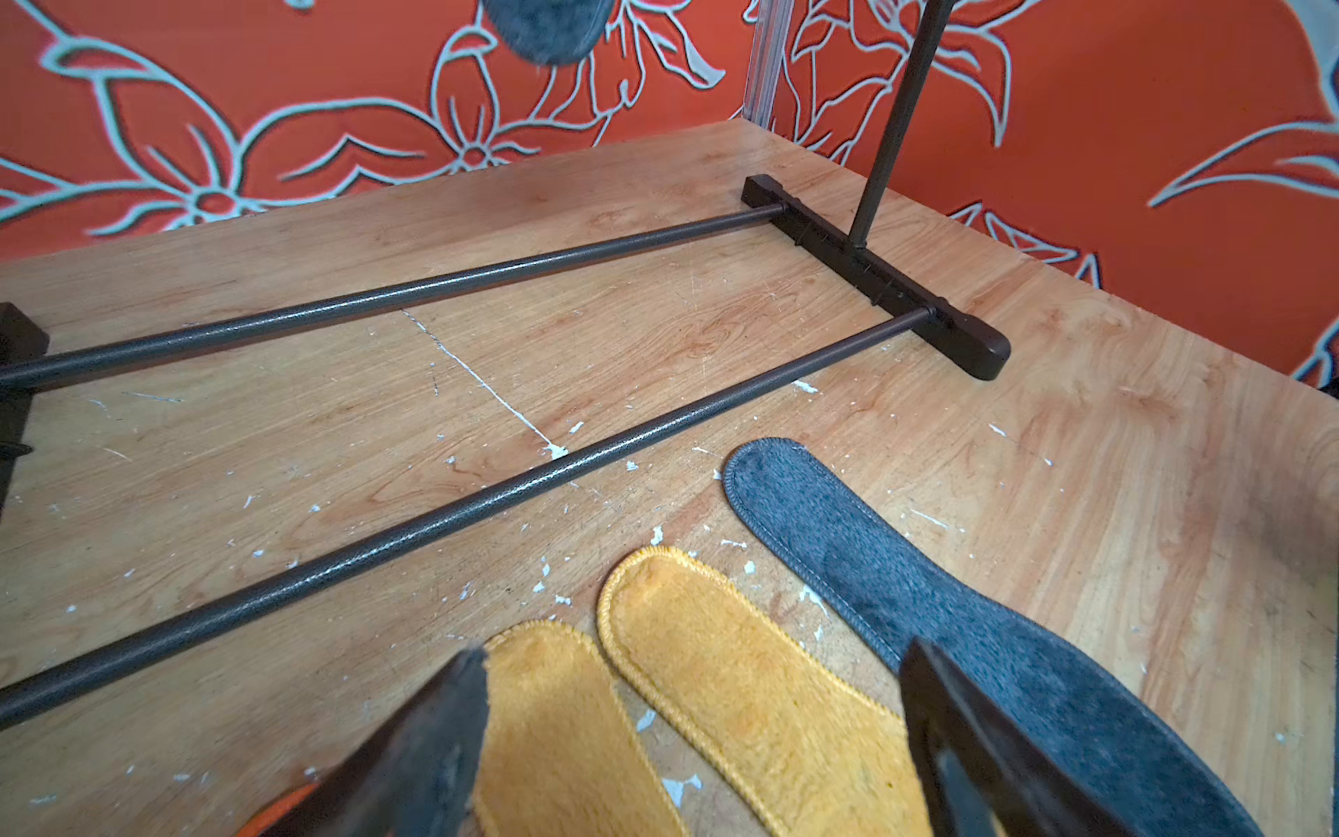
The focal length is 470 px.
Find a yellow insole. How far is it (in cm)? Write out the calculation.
Pixel: (802, 742)
Endpoints: (717, 769), (809, 656)
Span in pixels = sqrt((809 - 717)^2 + (769 - 656)^2) = 146 px
Physical span: about 5.8 cm
Depth = focal length * physical span / span in pixels = 470 * 5.8 / 146 = 18.7 cm
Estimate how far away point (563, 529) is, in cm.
24.2
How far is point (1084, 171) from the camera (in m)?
0.510
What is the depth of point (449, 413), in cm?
28.4
